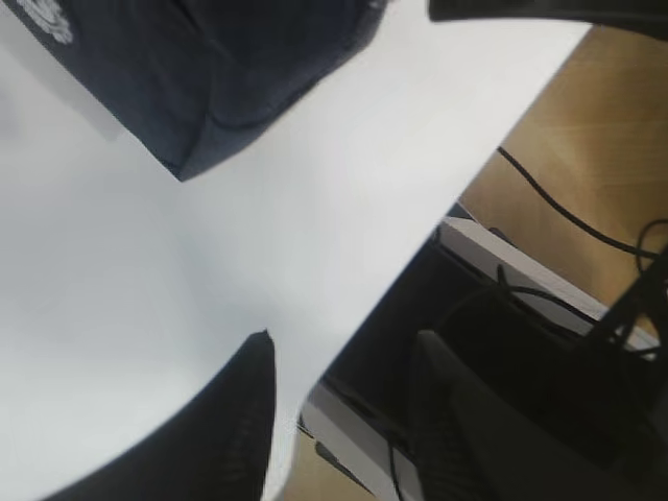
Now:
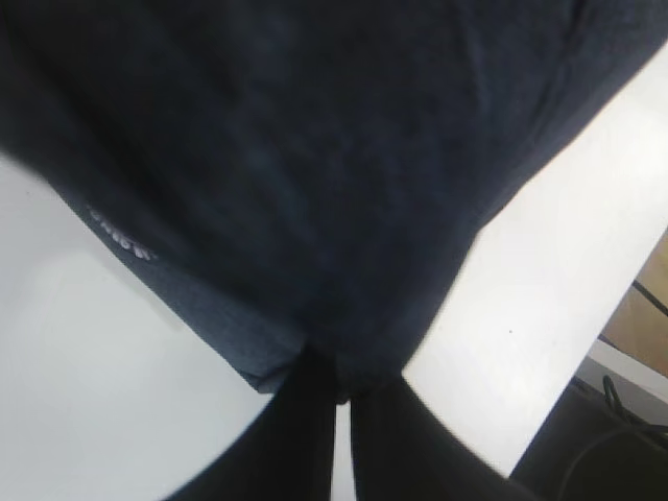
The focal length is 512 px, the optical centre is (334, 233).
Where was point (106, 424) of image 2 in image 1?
[34, 220]
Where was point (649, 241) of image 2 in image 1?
[518, 113]
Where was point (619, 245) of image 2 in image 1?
[492, 114]
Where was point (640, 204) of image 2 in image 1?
[514, 79]
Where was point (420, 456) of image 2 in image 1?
on the gripper
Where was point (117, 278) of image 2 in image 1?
[41, 91]
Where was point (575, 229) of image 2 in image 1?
[457, 95]
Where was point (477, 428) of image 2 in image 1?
[359, 254]
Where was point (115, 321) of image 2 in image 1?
[40, 131]
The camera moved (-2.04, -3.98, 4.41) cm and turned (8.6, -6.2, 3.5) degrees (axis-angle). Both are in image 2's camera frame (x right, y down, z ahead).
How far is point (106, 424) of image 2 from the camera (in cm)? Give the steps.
In image 1: (34, 220)
Lens distortion: small
Without the rotation = (34, 220) rotated by (-8.6, 6.2, -3.5) degrees = (104, 312)
Disparity in y = 312 - 424 = -112 px
Pixels from centre = 312 - 233 = 79 px
Depth = (focal length · move down - pixels from centre · move ahead) / disparity = (512 · (-3.98) - 79 · 4.41) / (-112) = (-2037.76 - 348.39) / (-112) = -2386.15 / (-112) = 21.3 cm
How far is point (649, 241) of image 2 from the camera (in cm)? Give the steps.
In image 1: (518, 113)
Lens distortion: small
Without the rotation = (518, 113) rotated by (-8.6, 6.2, -3.5) degrees = (572, 176)
Disparity in x = 572 - 649 = -77 px
Pixels from centre = 572 - 334 = 238 px
Depth = (focal length · move right - pixels from centre · move ahead) / disparity = (512 · (-2.04) - 238 · 4.41) / (-77) = (-1044.48 - 1049.58) / (-77) = -2094.06 / (-77) = 27.2 cm
